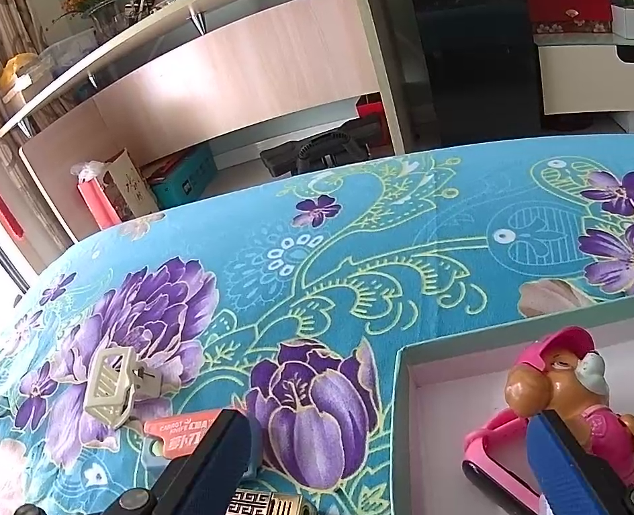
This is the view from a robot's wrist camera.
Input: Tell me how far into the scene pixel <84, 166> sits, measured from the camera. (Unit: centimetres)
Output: Somewhere near 131 cm.
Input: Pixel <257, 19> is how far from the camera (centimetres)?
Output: Roughly 122 cm from the viewpoint.
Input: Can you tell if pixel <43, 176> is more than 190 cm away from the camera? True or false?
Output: False
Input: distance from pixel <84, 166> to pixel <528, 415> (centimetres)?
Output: It's about 156 cm.
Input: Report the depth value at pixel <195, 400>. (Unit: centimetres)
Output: It's 24 cm away.
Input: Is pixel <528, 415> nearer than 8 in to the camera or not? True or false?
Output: True
